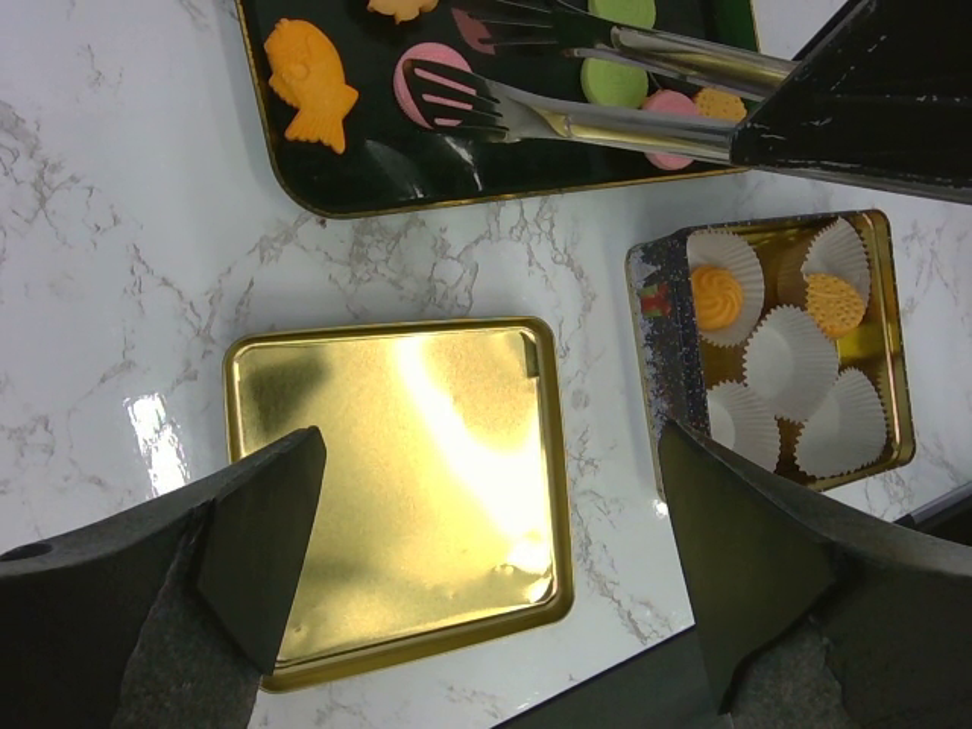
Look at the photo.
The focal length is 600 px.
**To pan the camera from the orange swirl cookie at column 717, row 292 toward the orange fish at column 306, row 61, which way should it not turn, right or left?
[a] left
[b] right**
b

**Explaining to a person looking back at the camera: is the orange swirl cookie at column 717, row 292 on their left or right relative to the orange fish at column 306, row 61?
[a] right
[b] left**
b

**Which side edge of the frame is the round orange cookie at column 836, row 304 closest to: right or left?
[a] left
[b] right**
b

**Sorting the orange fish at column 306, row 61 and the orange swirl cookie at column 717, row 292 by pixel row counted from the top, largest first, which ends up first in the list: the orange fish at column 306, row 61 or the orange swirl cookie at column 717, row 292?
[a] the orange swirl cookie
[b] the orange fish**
a

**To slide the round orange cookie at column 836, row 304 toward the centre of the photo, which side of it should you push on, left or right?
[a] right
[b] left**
a

